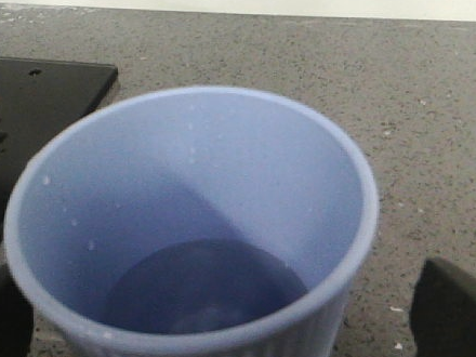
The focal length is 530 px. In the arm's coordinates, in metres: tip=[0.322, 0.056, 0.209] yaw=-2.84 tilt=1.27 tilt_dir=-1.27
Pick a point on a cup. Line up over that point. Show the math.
Cup: pixel (166, 168)
Going straight down, the gripper lands: below the picture
Offset right in the picture ≈ -0.016 m
Offset up in the picture ≈ 0.028 m
Picture right, in the arm's axes = (cos(yaw), sin(yaw)) = (cos(-2.84), sin(-2.84)) = (-0.955, -0.297)
Picture up, in the arm's axes = (-sin(yaw), cos(yaw)) = (0.297, -0.955)
Move = offset right × picture right + offset up × picture up = -0.016 × (-0.955, -0.297) + 0.028 × (0.297, -0.955) = (0.024, -0.022) m
Goal = tip + move = (0.322, 0.056) + (0.024, -0.022) = (0.346, 0.034) m
Length of the move = √(0.024² + (-0.022)²) = 0.033 m
Lined up already (within 0.02 m)? 0.033 ≥ 0.02, so no
